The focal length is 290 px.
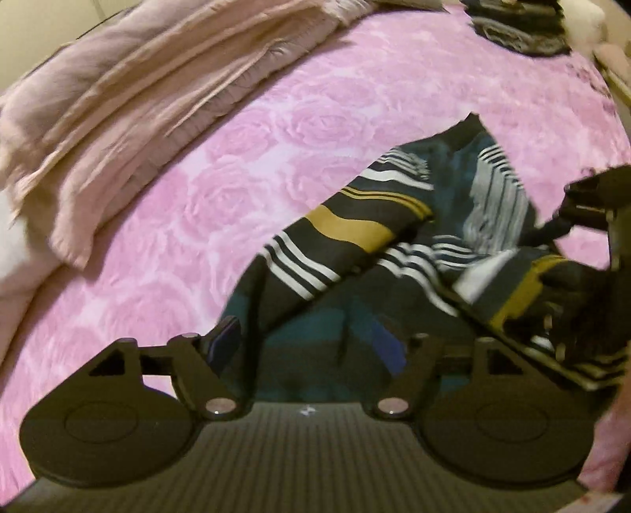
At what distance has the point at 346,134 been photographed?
0.402 meters

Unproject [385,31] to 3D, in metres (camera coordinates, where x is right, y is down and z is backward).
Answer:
(0.208, -0.633, -0.594)

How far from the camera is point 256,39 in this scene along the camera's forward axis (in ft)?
1.443

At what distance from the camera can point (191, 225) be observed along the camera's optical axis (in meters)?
0.373

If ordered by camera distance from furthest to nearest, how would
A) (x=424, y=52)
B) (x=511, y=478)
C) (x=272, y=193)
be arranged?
(x=424, y=52) > (x=272, y=193) > (x=511, y=478)

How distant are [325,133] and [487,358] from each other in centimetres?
40.2

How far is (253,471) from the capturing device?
4.4cm

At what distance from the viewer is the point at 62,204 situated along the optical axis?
28.0 centimetres

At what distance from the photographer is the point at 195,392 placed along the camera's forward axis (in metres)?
0.068

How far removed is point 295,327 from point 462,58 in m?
0.696

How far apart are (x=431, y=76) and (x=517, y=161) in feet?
0.841

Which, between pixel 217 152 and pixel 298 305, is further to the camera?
pixel 217 152

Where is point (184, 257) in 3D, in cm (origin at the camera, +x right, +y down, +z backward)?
(-15.7, -0.9, -35.2)

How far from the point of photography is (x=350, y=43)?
567 millimetres

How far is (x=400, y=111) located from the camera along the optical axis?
1.344 feet

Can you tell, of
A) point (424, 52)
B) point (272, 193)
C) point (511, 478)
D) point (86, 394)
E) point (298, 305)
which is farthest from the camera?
point (424, 52)

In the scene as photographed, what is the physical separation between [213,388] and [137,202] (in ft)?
1.455

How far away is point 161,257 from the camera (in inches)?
14.14

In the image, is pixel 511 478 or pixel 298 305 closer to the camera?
pixel 511 478

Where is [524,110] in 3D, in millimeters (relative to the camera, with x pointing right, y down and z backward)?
(411, -295, -389)

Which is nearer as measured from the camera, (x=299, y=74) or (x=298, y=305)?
(x=298, y=305)

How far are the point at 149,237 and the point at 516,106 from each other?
67.9 cm

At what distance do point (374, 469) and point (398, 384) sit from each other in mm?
30
